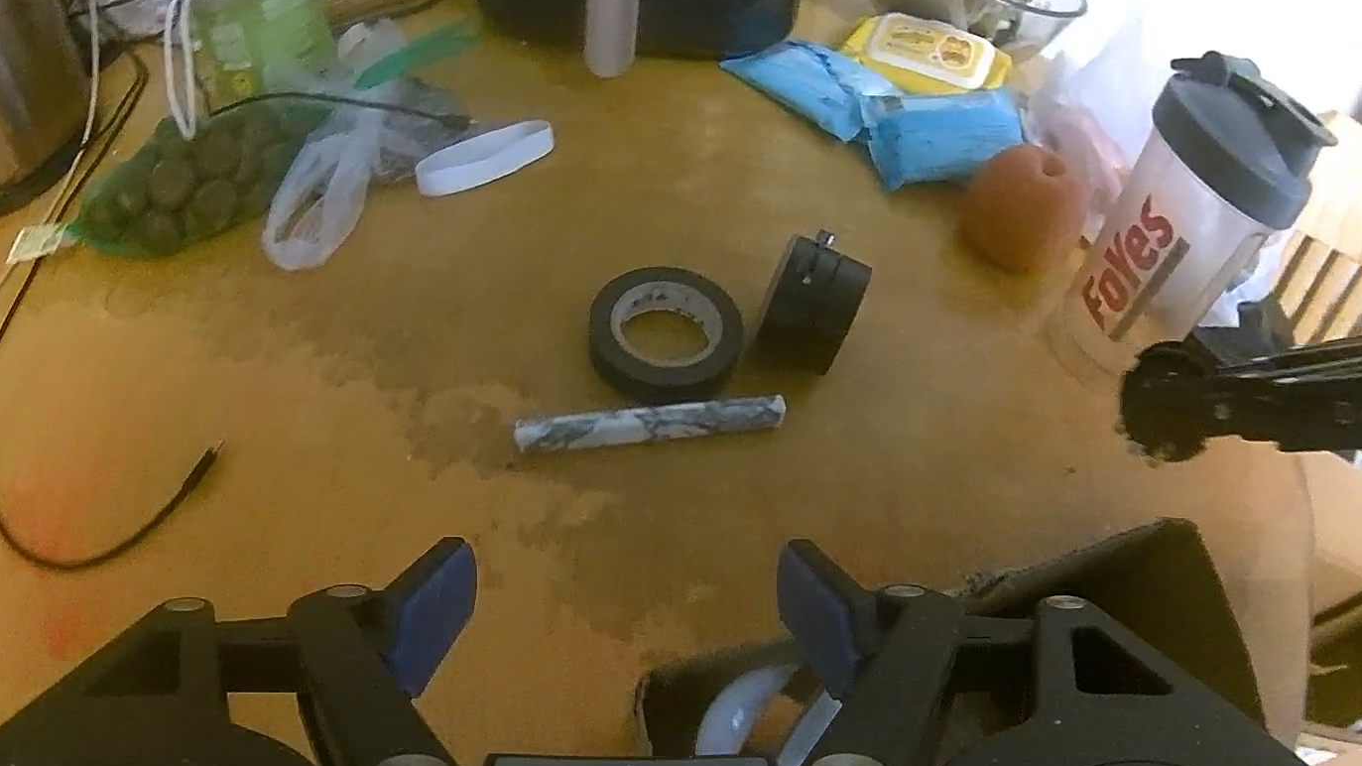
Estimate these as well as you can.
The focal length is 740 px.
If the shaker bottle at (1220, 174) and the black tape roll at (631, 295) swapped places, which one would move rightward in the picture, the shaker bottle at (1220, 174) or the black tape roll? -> the black tape roll
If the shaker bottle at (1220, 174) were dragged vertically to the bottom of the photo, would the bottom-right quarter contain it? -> yes
